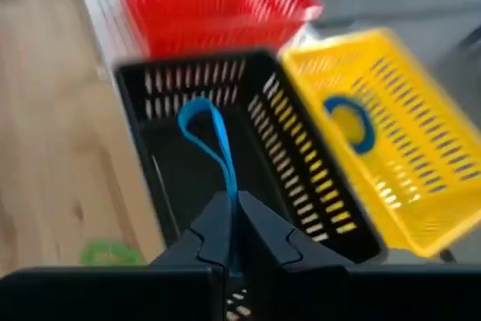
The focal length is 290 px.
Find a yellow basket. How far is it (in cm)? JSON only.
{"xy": [422, 177], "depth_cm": 23.7}
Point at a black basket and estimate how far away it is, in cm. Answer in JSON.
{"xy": [288, 173], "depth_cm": 20.3}
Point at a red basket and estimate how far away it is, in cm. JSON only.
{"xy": [181, 27], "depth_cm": 25.1}
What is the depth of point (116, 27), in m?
0.422
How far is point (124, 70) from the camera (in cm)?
16.6
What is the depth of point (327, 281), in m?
0.043
